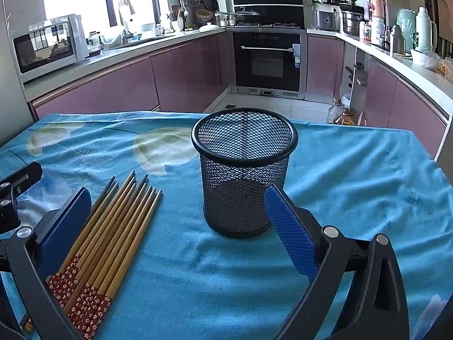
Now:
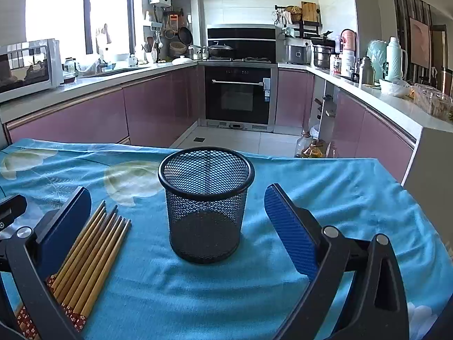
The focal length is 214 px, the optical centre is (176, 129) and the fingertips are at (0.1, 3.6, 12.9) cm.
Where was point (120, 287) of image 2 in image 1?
[149, 264]
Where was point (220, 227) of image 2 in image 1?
[257, 197]
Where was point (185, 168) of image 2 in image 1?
[220, 131]
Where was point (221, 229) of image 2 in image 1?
[259, 200]
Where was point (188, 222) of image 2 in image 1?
[223, 191]
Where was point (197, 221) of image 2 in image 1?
[233, 190]
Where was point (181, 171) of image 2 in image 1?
[216, 135]
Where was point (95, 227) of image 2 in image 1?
[124, 199]
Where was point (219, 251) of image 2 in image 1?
[257, 224]
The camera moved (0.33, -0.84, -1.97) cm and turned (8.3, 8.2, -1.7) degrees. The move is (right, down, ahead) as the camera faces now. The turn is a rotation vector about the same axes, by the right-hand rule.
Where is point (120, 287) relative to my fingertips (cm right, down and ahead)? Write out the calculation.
Match in image 1: (149, 264)
Lens distortion: too large to triangulate
Depth ≈ 16.4 cm
Right of the camera ≈ -5.5 cm
Down from the camera ≈ 15.6 cm
Offset = (right, down, depth) - fingertips = (-5.5, 15.6, 16.4) - (0.1, 3.6, 12.9) = (-5.6, 12.0, 3.5) cm
Would closing now pinch that exact spot? no
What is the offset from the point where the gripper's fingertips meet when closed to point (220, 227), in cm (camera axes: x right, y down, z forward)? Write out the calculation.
Match in image 1: (257, 197)
Lens distortion: too large to triangulate
Depth ≈ 17.6 cm
Right of the camera ≈ 4.0 cm
Down from the camera ≈ 8.8 cm
Offset = (right, down, depth) - fingertips = (4.0, 8.8, 17.6) - (0.1, 3.6, 12.9) = (3.9, 5.2, 4.7) cm
Would closing now pinch that exact spot? no
